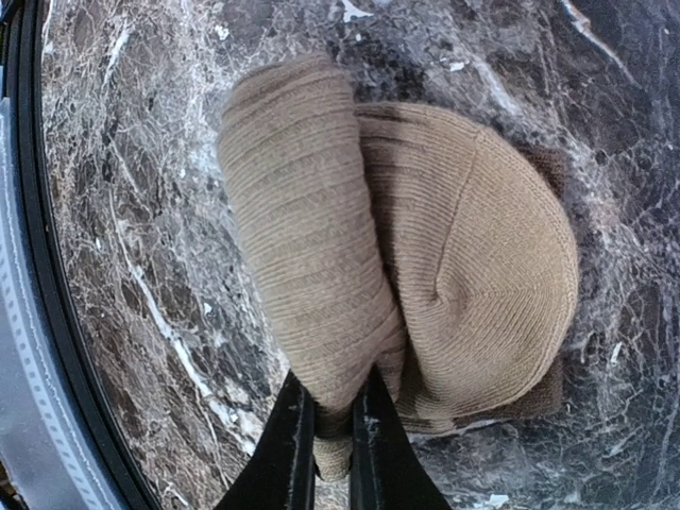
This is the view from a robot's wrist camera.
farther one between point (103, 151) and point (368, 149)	Point (103, 151).
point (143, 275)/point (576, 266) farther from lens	Point (143, 275).
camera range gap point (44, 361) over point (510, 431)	3.7 inches.
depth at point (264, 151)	2.6 inches.
